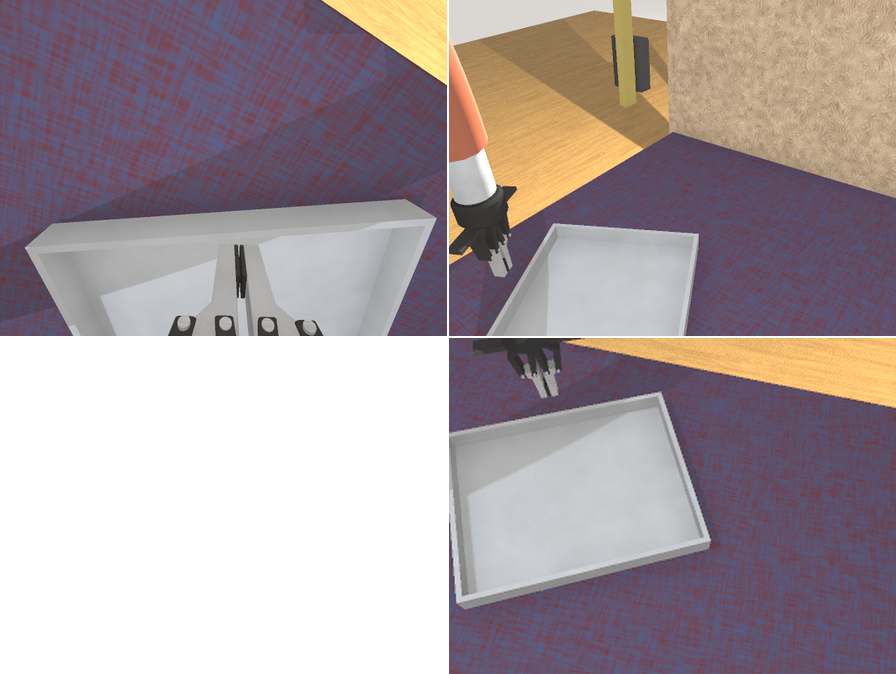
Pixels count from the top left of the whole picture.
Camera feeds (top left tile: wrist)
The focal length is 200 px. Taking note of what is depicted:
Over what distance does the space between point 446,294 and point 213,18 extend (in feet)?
1.215

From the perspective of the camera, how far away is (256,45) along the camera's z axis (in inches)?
5.17

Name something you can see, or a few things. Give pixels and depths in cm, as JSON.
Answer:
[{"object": "tray", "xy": [182, 276], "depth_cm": 20.2}]

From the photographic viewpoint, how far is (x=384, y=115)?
6.00 inches

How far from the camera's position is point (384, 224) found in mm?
157

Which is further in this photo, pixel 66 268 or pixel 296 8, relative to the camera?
pixel 66 268

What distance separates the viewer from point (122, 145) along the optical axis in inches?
5.99

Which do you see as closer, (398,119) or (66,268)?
(398,119)

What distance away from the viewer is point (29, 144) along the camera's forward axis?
14.9 cm

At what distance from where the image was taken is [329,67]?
0.454 feet

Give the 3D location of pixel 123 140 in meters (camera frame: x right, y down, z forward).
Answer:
(-0.073, -0.020, 0.151)

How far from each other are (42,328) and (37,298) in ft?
0.162

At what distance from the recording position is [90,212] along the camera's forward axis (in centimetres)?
17.3

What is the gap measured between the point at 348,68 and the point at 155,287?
0.823ft

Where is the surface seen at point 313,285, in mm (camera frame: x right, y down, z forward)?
(95, 124, 216)

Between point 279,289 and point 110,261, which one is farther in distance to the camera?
point 279,289

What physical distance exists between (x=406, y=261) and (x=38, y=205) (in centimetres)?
31.5

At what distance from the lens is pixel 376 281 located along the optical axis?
8.48 inches
